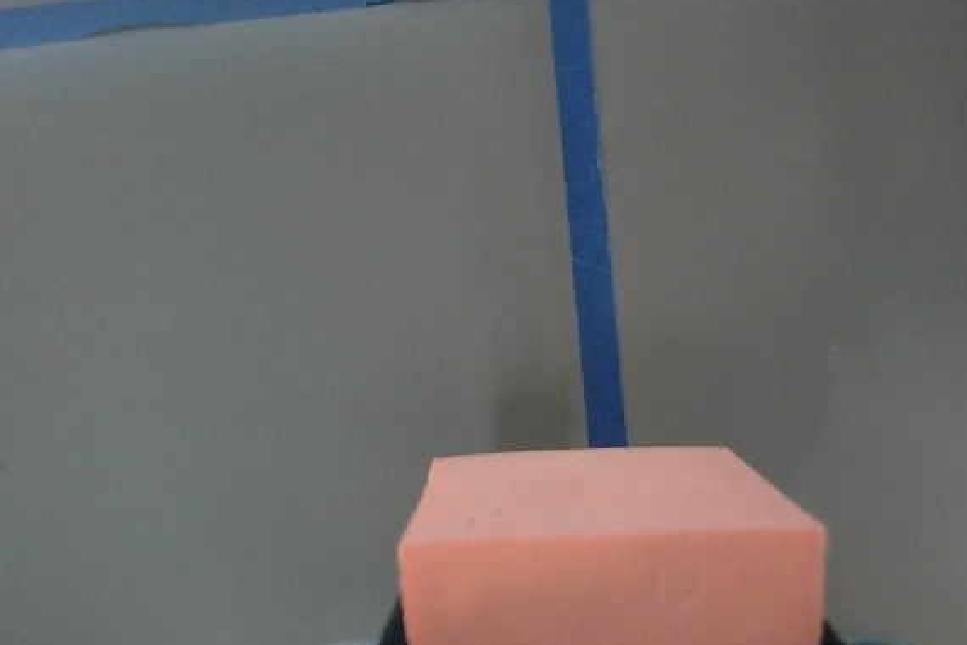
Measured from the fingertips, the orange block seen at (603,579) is 0.05 meters away.
